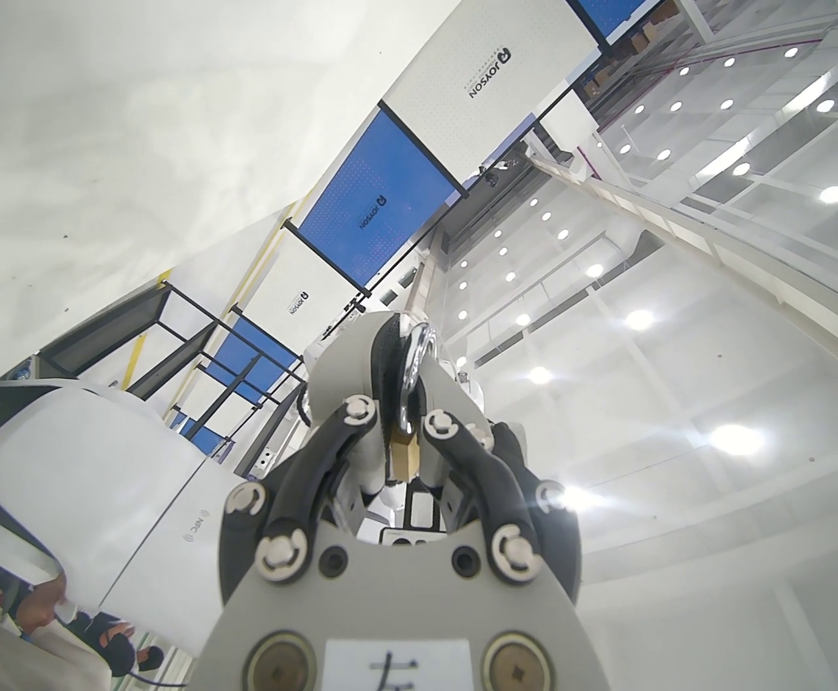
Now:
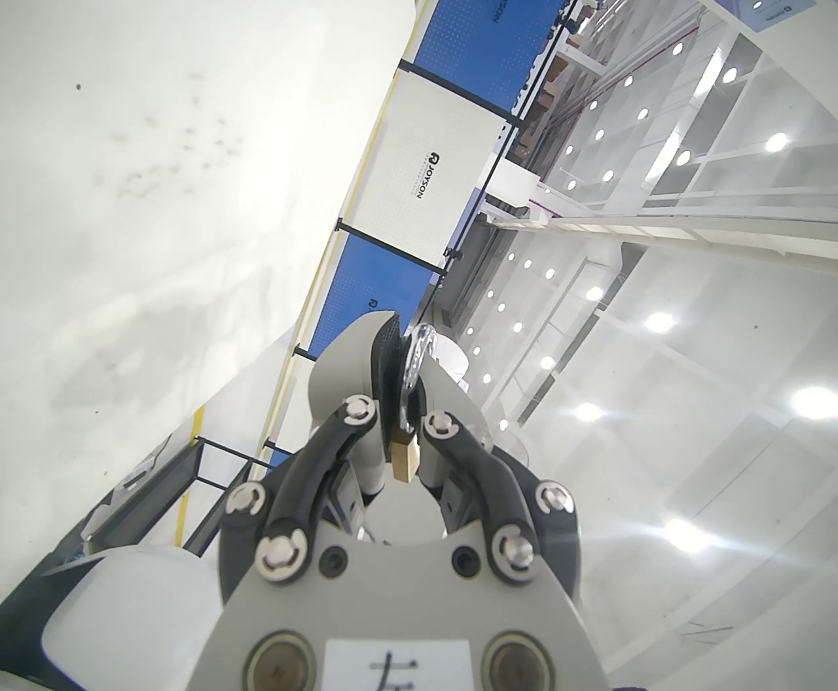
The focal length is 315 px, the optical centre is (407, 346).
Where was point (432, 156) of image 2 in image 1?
[503, 52]
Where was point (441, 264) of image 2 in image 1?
[466, 184]
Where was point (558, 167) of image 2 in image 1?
[620, 123]
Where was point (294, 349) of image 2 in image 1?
[284, 222]
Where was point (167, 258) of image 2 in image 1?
[200, 54]
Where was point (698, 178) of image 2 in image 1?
[744, 195]
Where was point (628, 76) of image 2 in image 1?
[730, 57]
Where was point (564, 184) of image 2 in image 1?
[618, 144]
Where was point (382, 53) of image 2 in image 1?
out of view
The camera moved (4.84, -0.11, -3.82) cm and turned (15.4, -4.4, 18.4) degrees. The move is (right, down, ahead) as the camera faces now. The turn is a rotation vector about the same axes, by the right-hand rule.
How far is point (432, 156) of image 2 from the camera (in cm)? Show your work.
Same point in image 1: (503, 52)
Lens distortion: too large to triangulate
Depth ≈ 281.5 cm
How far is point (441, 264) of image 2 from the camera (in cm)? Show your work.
Same point in image 1: (466, 184)
Lens distortion: small
Corrected for the turn = (466, 184) rotated by (-15.4, 4.4, -18.4) degrees = (447, 265)
Shift in x = 447 - 441 = 6 px, too small to triangulate
Depth ≈ 324.1 cm
